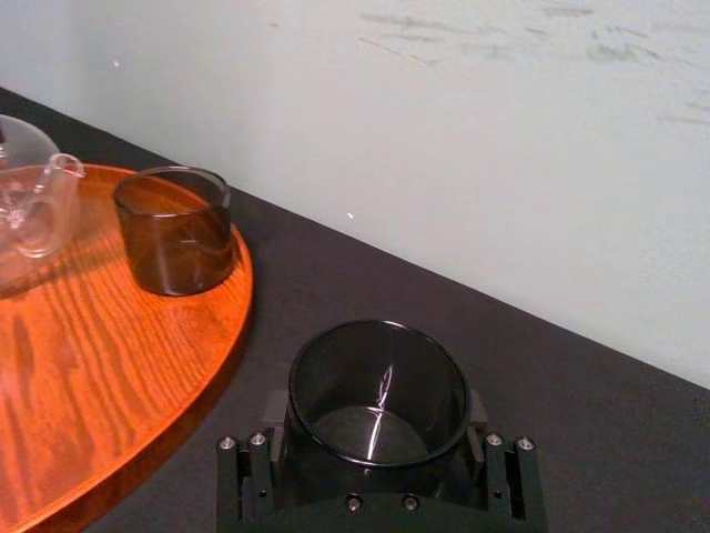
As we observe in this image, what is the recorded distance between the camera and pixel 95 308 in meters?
0.261

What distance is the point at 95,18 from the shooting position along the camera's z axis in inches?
16.88

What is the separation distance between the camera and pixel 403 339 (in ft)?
0.610

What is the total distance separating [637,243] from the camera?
10.42 inches

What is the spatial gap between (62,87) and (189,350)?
18.09 inches

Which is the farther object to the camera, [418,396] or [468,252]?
[468,252]

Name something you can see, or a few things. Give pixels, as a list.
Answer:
- smoked-glass tumbler (377,393)

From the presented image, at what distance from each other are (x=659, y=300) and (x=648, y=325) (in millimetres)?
20

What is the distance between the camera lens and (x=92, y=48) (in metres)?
0.454

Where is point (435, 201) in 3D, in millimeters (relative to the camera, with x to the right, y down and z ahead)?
(58, -53, 324)

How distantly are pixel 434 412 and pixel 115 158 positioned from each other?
0.435 m

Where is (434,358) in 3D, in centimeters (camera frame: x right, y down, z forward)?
(3.2, 3.5, 18.1)

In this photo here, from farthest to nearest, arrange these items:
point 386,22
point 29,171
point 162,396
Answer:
point 386,22 > point 29,171 > point 162,396

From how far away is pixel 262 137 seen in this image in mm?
384

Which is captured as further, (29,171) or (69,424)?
(29,171)

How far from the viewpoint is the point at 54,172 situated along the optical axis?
0.226m

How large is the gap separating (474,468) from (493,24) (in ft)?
0.787

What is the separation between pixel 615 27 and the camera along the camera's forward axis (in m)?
0.226
